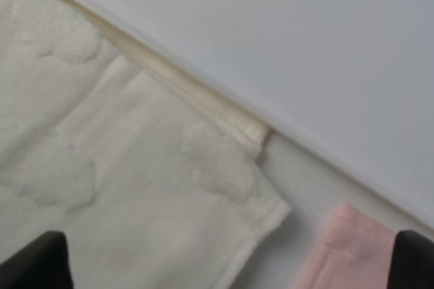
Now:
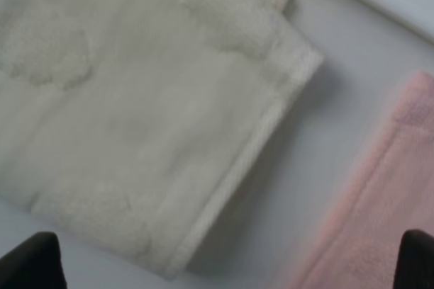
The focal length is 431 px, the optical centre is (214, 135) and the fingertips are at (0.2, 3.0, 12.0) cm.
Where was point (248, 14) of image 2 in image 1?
[236, 167]
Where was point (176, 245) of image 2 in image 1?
out of view
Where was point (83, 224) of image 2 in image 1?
out of view
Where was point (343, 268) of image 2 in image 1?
out of view
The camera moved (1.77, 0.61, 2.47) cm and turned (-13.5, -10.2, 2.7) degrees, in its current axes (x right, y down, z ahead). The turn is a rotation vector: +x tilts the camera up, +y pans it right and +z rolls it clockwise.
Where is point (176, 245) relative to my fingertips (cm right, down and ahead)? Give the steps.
Same point in image 1: out of view, so can't triangulate
Depth by eye: about 16.9 cm
Right of the camera = (x - centre x) * depth / focal length = (176 - 214) * 16.9 / 431 = -1.5 cm
Down from the camera = (y - centre y) * depth / focal length = (245 - 135) * 16.9 / 431 = 4.3 cm
From the fingertips = (right, down, depth) - fingertips = (-1.5, 4.3, 16.9) - (0.2, 3.0, 12.0) = (-1.7, 1.3, 4.9) cm
Is that point where the fingertips would close? no
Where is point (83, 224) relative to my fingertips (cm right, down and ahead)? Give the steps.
Same point in image 1: out of view, so can't triangulate
Depth by eye: about 16.8 cm
Right of the camera = (x - centre x) * depth / focal length = (83 - 214) * 16.8 / 431 = -5.1 cm
Down from the camera = (y - centre y) * depth / focal length = (224 - 135) * 16.8 / 431 = 3.5 cm
From the fingertips = (right, down, depth) - fingertips = (-5.1, 3.5, 16.8) - (0.2, 3.0, 12.0) = (-5.3, 0.5, 4.8) cm
Is that point where the fingertips would close? no
